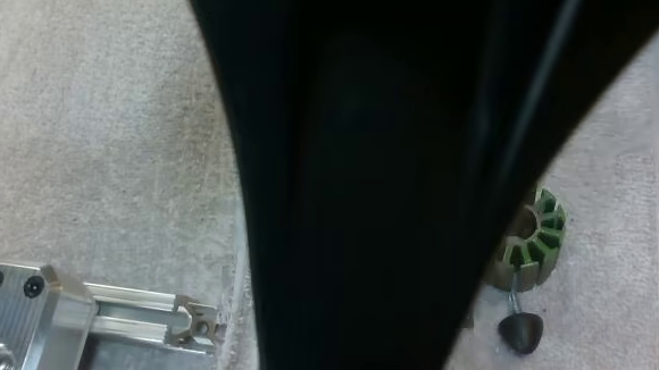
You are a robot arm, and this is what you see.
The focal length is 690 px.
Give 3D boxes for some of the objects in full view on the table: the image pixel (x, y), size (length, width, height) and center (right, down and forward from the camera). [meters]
small silver metal part: [181, 322]; [0.063, 0.025, 0.023]; [-0.087, 0.068, 0.344] m

